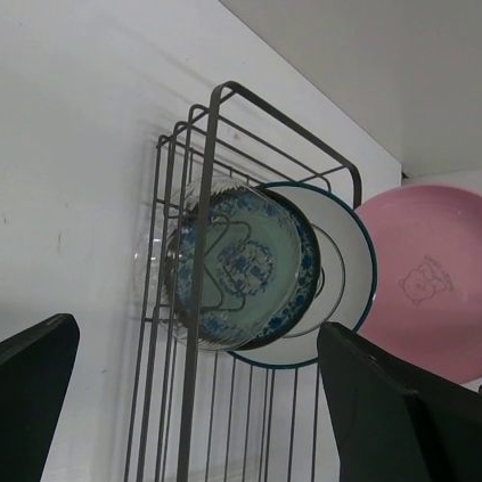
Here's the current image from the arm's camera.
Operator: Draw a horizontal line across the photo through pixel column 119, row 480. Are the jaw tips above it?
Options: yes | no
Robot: yes
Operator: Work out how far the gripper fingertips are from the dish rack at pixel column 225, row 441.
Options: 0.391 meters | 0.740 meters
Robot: 0.391 meters
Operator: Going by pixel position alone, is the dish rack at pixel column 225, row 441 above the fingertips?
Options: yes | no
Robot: no
